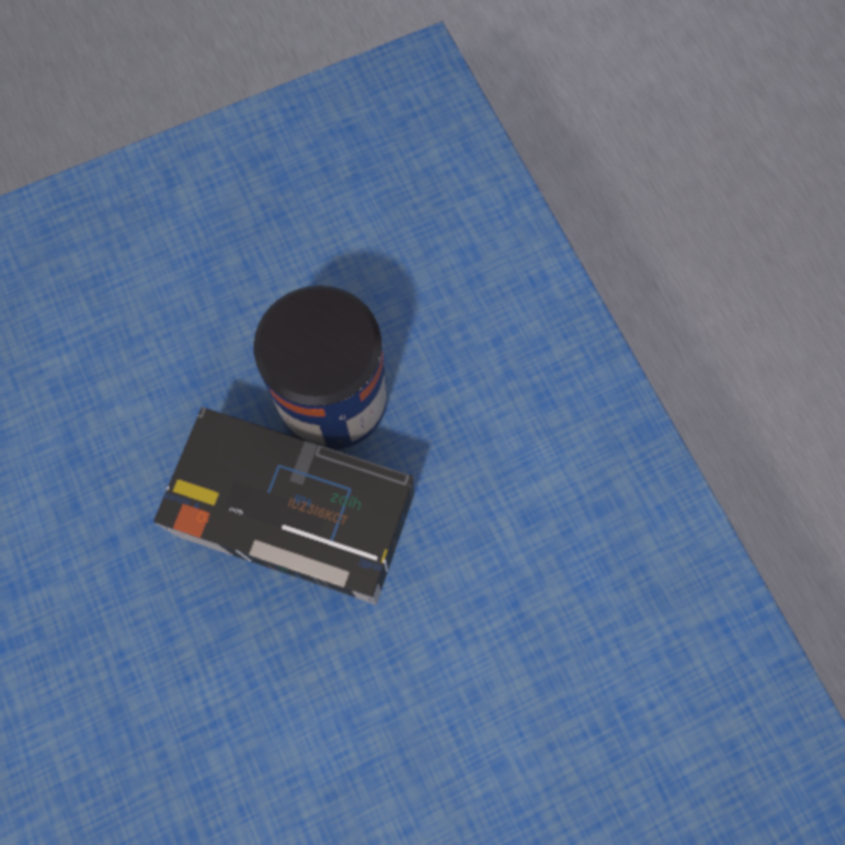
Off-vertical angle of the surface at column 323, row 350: 90 deg
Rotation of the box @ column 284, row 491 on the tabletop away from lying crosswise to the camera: 19 deg
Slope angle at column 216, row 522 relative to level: 0 deg
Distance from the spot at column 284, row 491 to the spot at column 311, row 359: 9 centimeters
